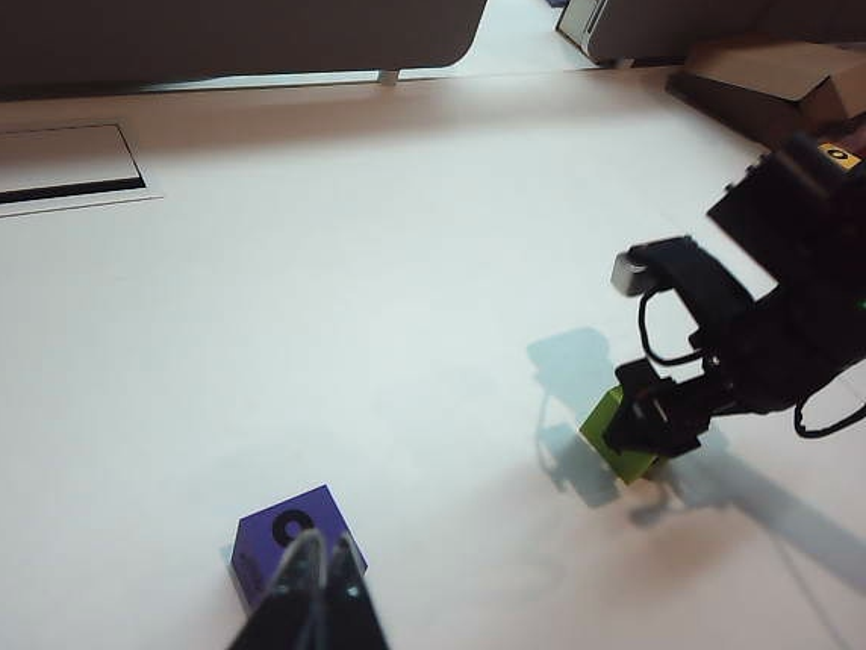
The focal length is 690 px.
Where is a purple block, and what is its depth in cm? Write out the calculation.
Location: (265, 532)
Edge pixels: (236, 571), (332, 500)
Apparent size = √((332 − 236)² + (571 − 500)²) = 119 px
Real size ≈ 6.4 cm
Depth = focal length × real size ÷ apparent size = 690 × 6.4 ÷ 119 = 37.1 cm
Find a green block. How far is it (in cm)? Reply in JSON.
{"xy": [629, 464], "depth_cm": 48.8}
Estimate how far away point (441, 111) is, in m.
0.812
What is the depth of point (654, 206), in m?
0.774
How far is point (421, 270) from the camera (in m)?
0.606
